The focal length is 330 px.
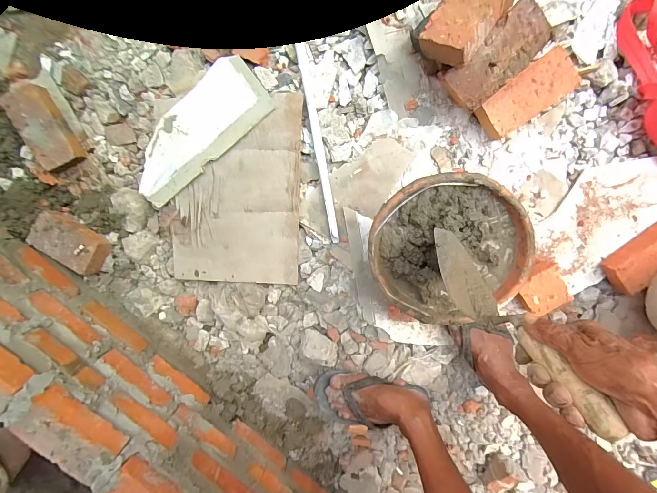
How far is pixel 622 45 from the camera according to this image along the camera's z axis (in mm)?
578

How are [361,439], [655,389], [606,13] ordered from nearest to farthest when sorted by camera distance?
[655,389] < [606,13] < [361,439]

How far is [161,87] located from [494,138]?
2.157ft

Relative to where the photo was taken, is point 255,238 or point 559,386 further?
point 255,238

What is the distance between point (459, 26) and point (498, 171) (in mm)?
276

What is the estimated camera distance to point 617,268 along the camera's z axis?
624mm

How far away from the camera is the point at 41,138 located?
63.9cm

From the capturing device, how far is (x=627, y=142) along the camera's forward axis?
2.029 ft

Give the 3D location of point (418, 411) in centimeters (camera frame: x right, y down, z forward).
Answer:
(17.8, 32.7, 64.9)

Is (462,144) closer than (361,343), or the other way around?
(462,144)

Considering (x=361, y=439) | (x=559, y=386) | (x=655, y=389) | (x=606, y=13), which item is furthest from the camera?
(x=361, y=439)

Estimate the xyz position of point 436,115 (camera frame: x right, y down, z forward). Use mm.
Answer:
(209, -254, 637)

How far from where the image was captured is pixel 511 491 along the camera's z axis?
817 mm

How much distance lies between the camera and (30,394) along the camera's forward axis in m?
0.501

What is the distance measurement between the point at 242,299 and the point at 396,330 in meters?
0.348

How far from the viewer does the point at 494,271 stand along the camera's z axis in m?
0.539

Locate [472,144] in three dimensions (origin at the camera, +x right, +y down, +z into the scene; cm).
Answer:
(28.1, -19.9, 64.3)

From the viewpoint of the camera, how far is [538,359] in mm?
331

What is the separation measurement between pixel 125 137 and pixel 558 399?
83.3 centimetres

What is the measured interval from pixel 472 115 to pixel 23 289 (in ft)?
2.957

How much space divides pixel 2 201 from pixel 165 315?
392 millimetres

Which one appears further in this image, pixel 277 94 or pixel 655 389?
pixel 277 94

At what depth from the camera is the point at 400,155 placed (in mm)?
647
